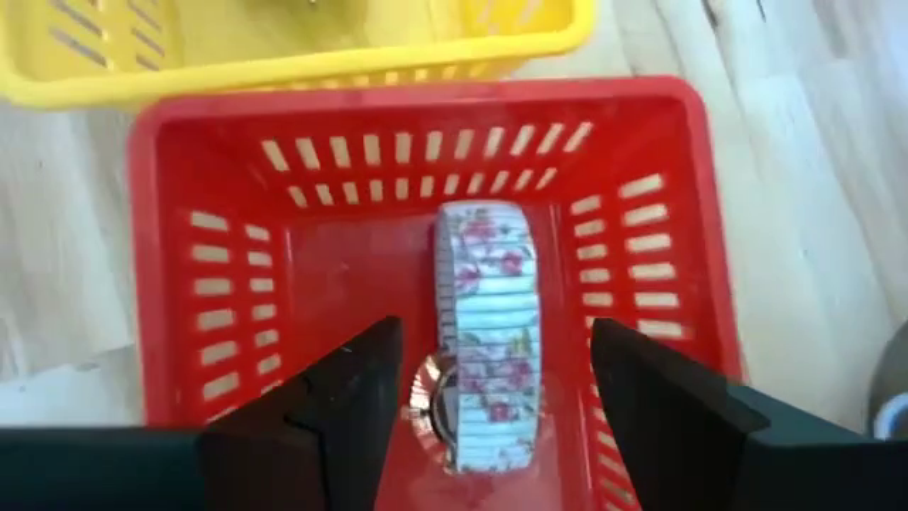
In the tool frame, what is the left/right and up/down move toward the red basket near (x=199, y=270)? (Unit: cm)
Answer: 6.2 cm left and 2.1 cm up to line up with the red basket near (x=199, y=270).
